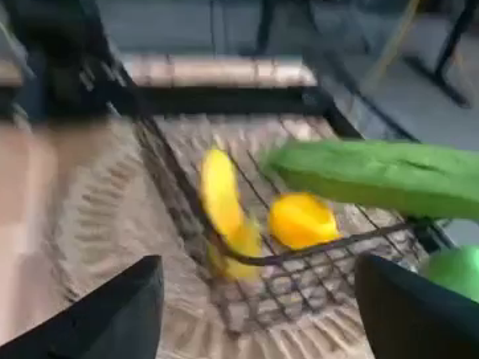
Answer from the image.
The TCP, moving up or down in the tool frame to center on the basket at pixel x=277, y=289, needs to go 155mm down.
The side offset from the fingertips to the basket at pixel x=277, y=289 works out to 35mm right.
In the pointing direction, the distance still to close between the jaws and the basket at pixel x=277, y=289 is 234mm.
